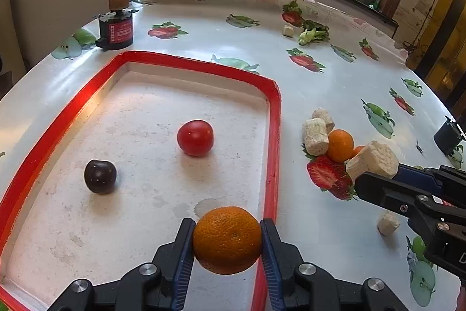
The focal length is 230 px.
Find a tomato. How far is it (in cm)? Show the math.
Pixel: (195, 138)
Edge pixels: (176, 138), (214, 138)
Apparent span = 214 - 176 = 38 px
True span: about 3.2 cm
Distance from the camera = focal length * true span / apparent span = 230 * 3.2 / 38 = 19.4 cm
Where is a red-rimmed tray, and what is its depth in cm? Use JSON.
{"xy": [272, 143], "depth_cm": 21.6}
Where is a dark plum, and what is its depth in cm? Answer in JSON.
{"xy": [100, 177], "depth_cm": 16.1}
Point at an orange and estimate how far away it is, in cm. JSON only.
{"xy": [227, 240], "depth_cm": 10.1}
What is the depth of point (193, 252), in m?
0.106
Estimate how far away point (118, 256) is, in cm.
14.7
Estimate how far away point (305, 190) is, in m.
0.216
